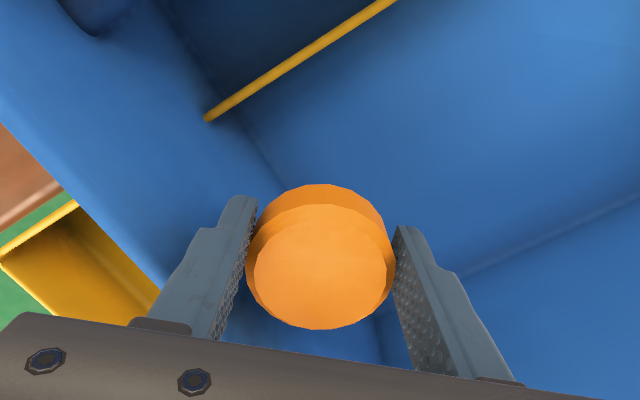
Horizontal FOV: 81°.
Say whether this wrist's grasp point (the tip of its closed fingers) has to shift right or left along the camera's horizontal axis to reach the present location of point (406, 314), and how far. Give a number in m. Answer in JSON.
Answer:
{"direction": "right", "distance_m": 0.026}

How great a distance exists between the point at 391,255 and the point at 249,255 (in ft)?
0.167

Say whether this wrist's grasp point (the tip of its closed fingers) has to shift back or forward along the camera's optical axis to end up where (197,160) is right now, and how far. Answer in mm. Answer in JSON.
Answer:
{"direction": "forward", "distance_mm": 34}

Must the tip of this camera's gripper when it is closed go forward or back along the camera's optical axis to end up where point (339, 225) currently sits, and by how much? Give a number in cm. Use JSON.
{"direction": "back", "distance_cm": 2.6}

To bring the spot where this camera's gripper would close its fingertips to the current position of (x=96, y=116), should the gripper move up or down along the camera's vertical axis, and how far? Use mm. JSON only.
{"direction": "up", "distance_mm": 43}

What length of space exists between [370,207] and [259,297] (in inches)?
2.10

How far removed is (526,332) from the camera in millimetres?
258

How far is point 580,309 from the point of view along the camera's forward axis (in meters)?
0.251

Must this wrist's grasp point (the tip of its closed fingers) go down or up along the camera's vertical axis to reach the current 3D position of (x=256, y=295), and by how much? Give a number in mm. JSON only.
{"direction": "down", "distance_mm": 23}

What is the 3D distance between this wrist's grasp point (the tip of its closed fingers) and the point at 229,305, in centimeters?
5.4

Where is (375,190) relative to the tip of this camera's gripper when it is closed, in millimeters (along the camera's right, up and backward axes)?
(43, 21, -147)

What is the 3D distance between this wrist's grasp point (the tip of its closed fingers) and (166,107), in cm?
10.2

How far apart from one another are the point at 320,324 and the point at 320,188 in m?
0.052

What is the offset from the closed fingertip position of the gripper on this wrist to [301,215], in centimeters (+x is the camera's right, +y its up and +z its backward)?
(-0.8, 0.8, 2.6)

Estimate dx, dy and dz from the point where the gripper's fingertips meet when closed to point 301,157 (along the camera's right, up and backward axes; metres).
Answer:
(-0.016, 0.046, -0.136)

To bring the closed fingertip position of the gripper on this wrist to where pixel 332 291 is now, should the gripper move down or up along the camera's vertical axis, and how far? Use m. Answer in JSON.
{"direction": "down", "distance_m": 0.020}

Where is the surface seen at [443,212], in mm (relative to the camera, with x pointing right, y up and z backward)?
(101, -10, -307)

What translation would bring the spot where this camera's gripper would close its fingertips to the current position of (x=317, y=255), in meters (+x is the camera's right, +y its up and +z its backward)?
(-0.002, -0.006, 0.021)

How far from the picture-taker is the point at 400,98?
10.63 inches

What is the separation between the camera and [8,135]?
0.304 m
